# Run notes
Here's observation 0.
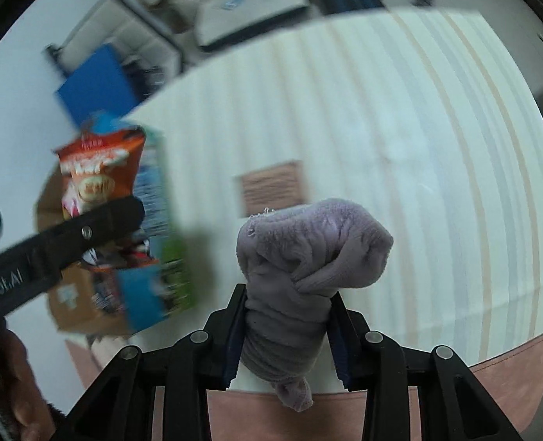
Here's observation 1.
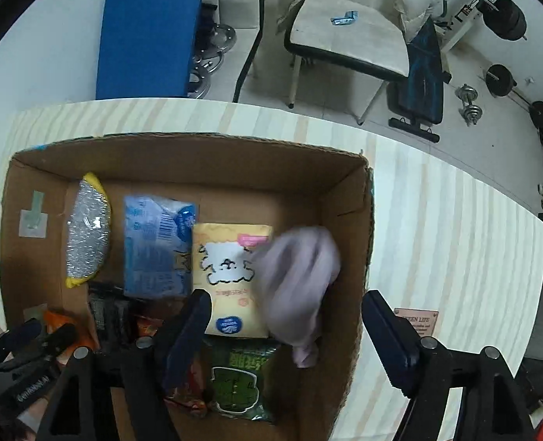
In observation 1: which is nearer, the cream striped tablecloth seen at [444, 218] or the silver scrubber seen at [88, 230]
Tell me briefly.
Should be the silver scrubber.
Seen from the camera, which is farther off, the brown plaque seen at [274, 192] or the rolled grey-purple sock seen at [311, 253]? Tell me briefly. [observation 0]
The brown plaque sits farther back.
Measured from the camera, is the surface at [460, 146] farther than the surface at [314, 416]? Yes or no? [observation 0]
no
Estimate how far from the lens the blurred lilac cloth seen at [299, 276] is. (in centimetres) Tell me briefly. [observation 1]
15.7 centimeters, roughly.
